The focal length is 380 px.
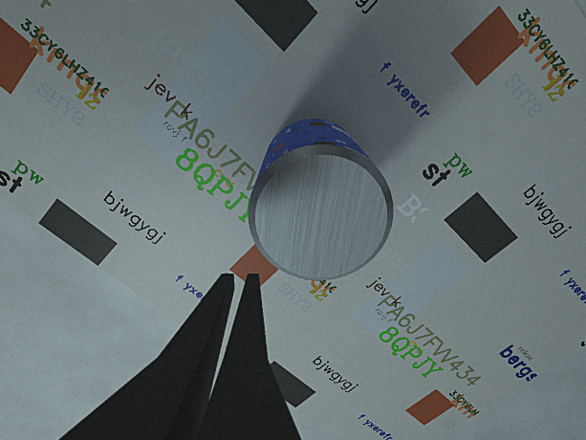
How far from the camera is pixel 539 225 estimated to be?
306 mm

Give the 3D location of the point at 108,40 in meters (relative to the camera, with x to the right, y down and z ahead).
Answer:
(-0.126, -0.122, 0.258)

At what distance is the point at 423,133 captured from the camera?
0.279 meters

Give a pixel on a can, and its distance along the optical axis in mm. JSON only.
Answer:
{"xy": [318, 203], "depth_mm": 184}

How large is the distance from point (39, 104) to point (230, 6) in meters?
0.156

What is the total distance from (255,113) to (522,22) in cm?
19.1

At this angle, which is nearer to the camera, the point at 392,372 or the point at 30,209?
the point at 30,209

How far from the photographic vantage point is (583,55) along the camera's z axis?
25.9 cm

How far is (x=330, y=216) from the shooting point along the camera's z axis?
186mm

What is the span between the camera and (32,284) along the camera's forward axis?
0.333 m

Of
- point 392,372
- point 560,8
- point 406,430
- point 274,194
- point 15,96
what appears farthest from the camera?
point 406,430

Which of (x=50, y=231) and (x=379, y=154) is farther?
(x=50, y=231)

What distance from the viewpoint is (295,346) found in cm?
35.3

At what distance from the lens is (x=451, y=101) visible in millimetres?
271

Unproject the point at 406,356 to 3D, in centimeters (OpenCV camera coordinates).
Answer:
(10.9, 13.0, 35.6)

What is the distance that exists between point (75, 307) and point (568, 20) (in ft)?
1.462

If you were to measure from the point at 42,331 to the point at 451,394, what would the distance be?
1.312 ft

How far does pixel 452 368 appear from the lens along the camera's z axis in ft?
1.187
